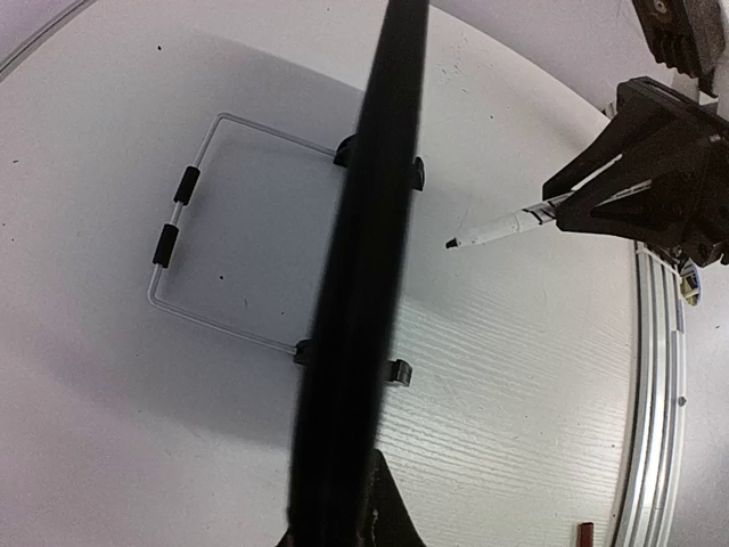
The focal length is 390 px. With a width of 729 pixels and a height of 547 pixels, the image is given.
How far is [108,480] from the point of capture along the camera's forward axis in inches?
6.94

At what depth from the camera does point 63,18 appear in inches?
11.44

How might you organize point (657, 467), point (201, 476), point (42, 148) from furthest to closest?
point (657, 467) → point (42, 148) → point (201, 476)

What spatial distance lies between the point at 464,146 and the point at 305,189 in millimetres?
169

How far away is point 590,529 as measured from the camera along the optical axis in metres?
0.237

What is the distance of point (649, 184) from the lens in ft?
0.494

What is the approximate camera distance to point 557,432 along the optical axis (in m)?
0.269

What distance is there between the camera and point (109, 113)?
0.264 meters

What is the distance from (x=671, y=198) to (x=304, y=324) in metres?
0.226

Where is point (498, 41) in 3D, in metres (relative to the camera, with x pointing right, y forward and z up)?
(0.222, 0.502, 0.347)

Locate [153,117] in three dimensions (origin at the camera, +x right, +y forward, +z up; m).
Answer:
(-0.165, 0.273, 0.122)

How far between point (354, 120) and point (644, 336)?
1.232 feet

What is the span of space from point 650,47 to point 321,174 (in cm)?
23.9

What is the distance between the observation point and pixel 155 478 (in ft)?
0.612

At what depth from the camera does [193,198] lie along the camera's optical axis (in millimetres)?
259

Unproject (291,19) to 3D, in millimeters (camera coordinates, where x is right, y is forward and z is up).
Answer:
(-70, 364, 270)

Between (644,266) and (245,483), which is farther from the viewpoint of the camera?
(644,266)

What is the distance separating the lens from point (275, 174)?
28.5 cm

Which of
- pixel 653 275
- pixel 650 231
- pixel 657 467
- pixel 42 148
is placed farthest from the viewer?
pixel 653 275

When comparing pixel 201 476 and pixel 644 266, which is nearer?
pixel 201 476

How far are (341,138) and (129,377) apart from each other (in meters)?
0.244

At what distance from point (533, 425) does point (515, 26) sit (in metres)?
0.535
